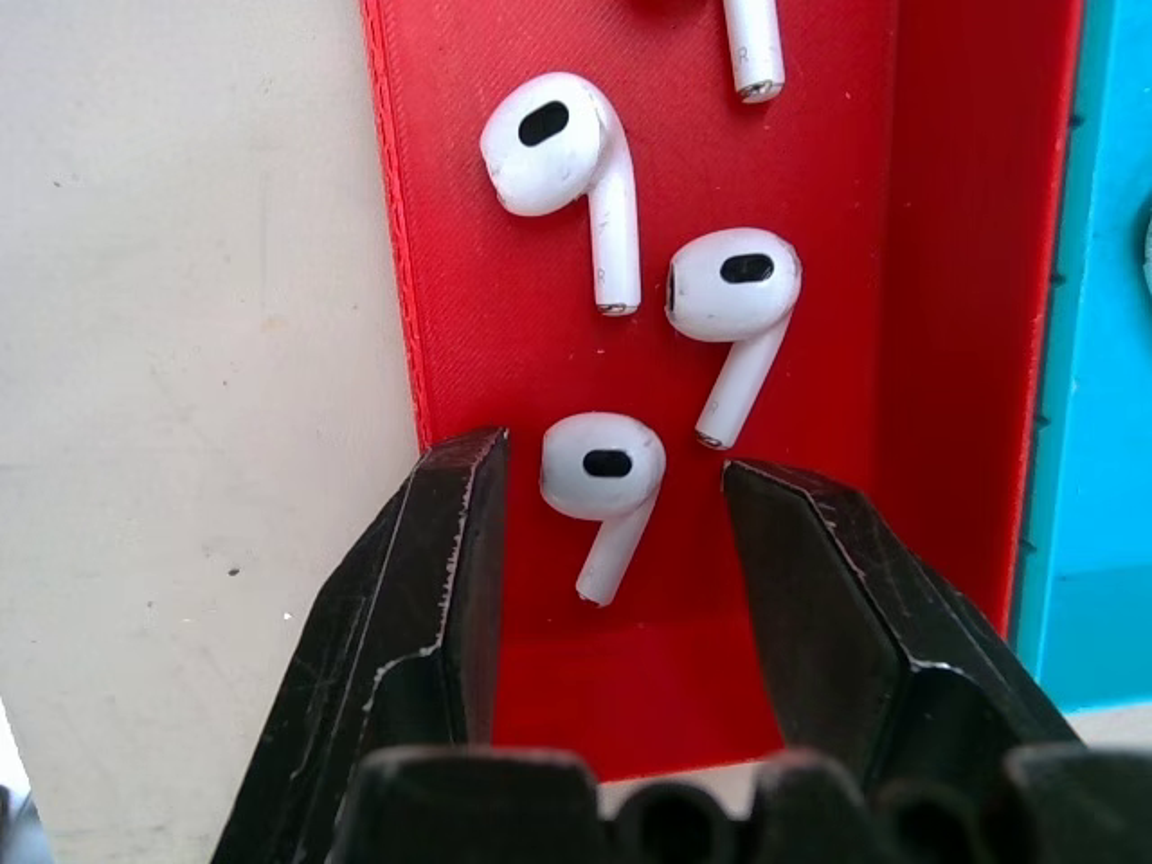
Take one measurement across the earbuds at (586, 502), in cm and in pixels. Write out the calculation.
Actual size ≈ 1.7 cm
Edge pixels: (541, 488), (648, 521)
Size in pixels = √((648 − 541)² + (521 − 488)²) = 112 px
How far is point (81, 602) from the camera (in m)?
0.105
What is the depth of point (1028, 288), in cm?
7.9
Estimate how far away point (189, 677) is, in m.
0.110
